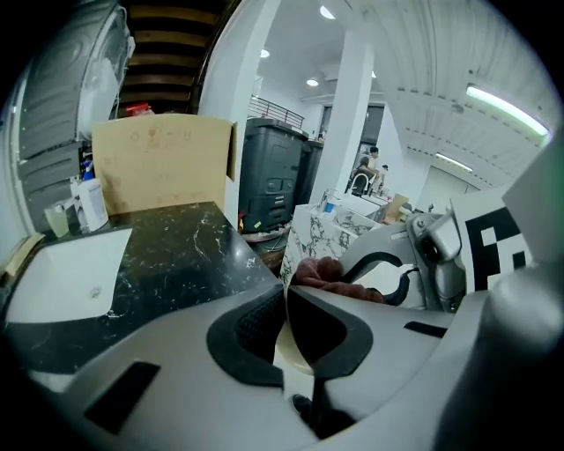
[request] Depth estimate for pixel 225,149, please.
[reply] 483 millimeters
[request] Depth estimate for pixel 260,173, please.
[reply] 976 millimeters
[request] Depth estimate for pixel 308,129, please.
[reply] 5723 millimeters
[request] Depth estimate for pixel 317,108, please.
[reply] 5058 millimeters
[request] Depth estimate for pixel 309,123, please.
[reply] 5584 millimeters
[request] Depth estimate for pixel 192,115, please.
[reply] 331 millimeters
